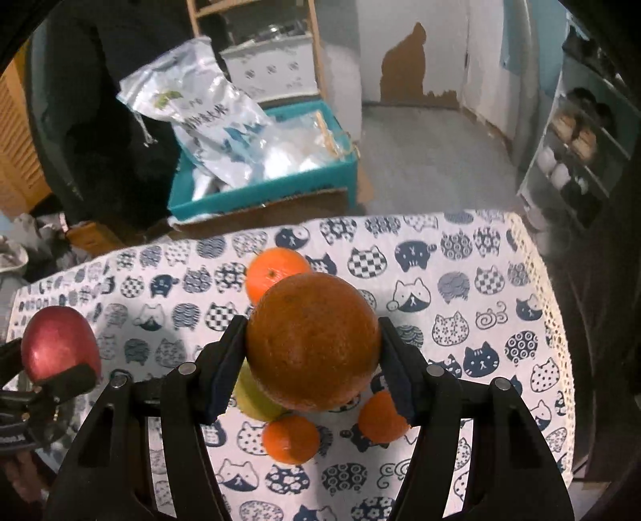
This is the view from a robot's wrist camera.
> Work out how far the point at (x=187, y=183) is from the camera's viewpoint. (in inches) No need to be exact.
approximately 18 inches
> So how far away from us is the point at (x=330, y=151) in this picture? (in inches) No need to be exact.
approximately 15 inches
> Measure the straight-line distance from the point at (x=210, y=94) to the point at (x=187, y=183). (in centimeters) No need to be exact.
approximately 20 centimeters
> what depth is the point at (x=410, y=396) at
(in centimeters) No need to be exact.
approximately 7 centimeters
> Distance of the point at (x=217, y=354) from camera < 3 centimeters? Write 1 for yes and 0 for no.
0
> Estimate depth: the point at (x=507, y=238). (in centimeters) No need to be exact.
approximately 23 centimeters
